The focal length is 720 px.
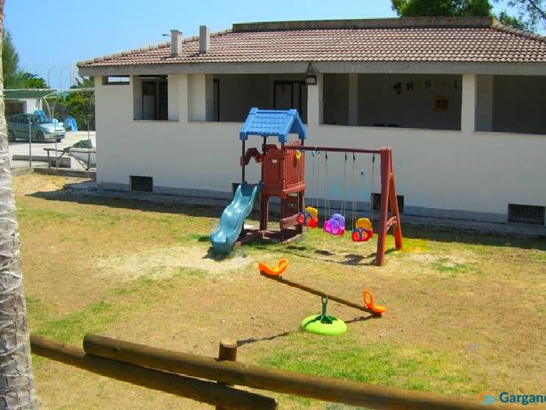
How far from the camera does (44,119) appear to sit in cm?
3799

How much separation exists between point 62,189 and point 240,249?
906cm

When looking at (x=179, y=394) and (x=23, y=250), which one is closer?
(x=179, y=394)

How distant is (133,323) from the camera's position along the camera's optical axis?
8.29 m

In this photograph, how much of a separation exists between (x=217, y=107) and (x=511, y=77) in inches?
306

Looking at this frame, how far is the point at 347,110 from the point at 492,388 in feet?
46.7

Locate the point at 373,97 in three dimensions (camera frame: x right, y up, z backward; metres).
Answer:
(2.74, 2.93, -19.58)

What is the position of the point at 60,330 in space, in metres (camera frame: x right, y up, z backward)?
(-2.39, -1.41, -8.08)

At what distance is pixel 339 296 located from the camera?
947 centimetres

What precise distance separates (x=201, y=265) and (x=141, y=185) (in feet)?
25.8

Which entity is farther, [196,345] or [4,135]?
[196,345]

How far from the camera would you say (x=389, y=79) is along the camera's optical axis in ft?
63.3

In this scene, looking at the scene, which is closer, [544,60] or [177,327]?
[177,327]

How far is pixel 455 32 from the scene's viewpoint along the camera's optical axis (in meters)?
17.4

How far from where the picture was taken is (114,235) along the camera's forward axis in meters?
13.6

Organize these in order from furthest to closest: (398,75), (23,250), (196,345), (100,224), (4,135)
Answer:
(398,75) → (100,224) → (23,250) → (196,345) → (4,135)

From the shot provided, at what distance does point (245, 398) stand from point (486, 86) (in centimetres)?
1256

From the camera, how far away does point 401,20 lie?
1899 centimetres

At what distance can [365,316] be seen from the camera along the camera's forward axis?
8584 millimetres

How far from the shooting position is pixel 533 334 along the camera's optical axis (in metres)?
8.00

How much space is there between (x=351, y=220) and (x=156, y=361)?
35.4ft

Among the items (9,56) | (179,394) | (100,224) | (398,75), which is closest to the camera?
(179,394)

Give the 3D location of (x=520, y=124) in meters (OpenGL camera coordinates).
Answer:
(6.26, 2.04, -18.01)
